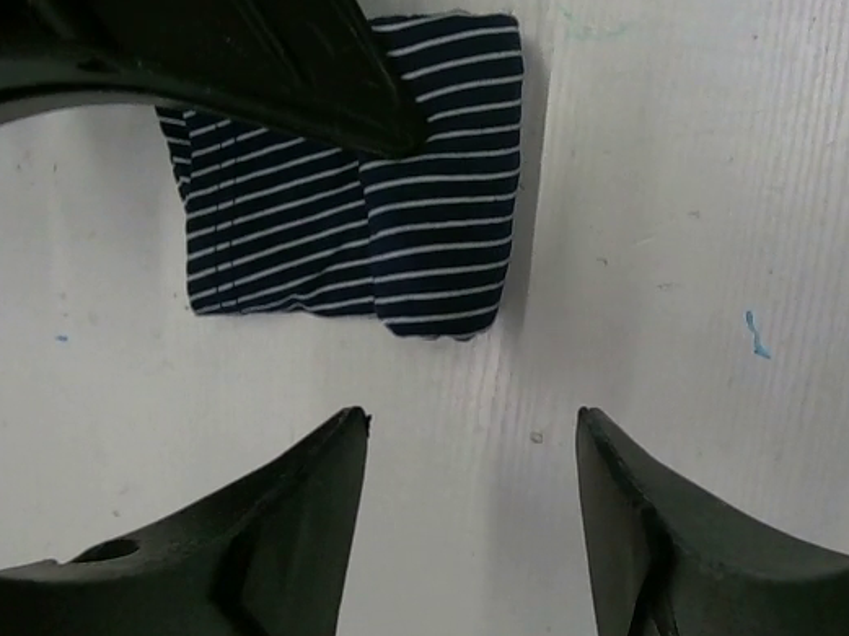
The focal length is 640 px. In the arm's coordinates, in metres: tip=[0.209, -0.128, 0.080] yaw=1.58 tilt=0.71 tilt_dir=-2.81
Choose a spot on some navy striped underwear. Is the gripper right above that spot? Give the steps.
Navy striped underwear: pixel (300, 225)
Spot straight below the gripper: (536, 349)
Gap right in the picture ≈ -0.081 m
Gap up in the picture ≈ 0.040 m
Picture right, in the arm's axes = (cos(yaw), sin(yaw)) = (cos(1.58), sin(1.58)) = (-0.009, 1.000)
Picture up, in the arm's axes = (-sin(yaw), cos(yaw)) = (-1.000, -0.009)
Move = gap right · picture right + gap up · picture up = -0.081 · (-0.009, 1.000) + 0.040 · (-1.000, -0.009) = (-0.039, -0.081) m
New position = tip + move = (0.209, -0.128) + (-0.039, -0.081) = (0.170, -0.209) m
Length of the move = √((-0.039)² + (-0.081)²) = 0.090 m
Lined up (within 0.02 m)? 0.090 ≥ 0.02, so no
